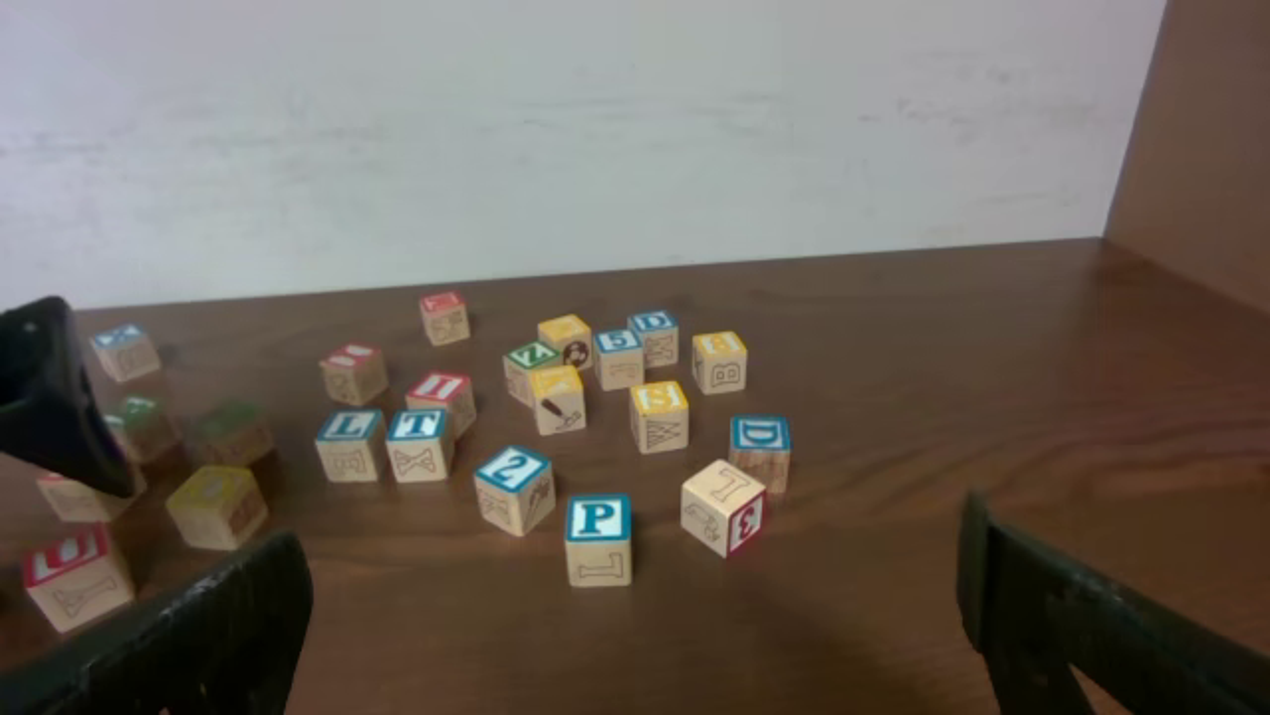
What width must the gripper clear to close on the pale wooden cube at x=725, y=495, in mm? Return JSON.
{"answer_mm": 42}

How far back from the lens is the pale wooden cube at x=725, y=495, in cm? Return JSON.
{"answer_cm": 30.9}

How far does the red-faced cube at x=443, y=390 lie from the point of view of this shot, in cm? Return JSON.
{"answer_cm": 39.7}

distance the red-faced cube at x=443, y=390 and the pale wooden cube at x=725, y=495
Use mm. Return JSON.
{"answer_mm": 188}

